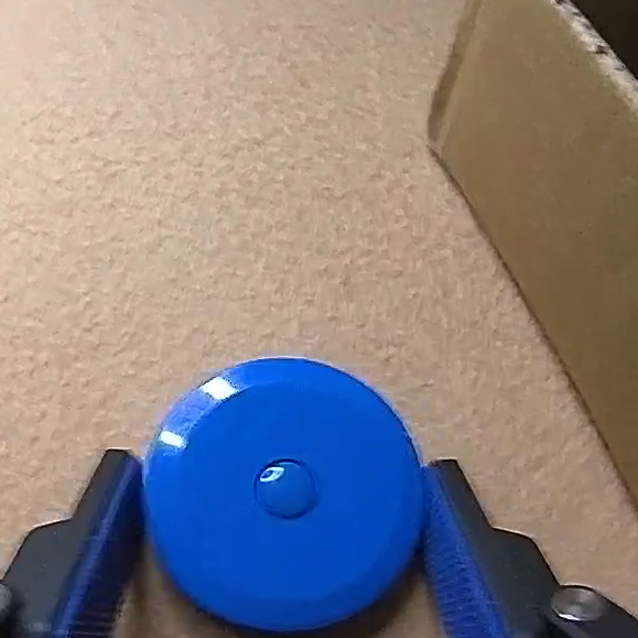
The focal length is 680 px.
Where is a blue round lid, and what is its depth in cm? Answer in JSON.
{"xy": [280, 482], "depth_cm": 11.3}
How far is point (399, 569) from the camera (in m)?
0.112
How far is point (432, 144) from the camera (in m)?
0.166
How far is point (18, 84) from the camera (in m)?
0.171
